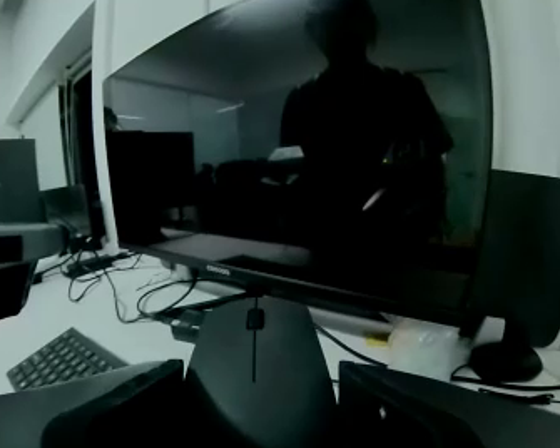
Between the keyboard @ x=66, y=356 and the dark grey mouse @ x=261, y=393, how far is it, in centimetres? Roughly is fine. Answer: 37
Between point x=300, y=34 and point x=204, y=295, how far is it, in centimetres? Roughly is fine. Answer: 47
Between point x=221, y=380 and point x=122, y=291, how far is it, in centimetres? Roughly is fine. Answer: 55
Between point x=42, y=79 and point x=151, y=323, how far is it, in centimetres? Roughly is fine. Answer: 195
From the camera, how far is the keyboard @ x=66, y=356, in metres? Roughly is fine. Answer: 0.26
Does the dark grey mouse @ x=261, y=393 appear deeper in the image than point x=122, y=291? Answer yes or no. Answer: no
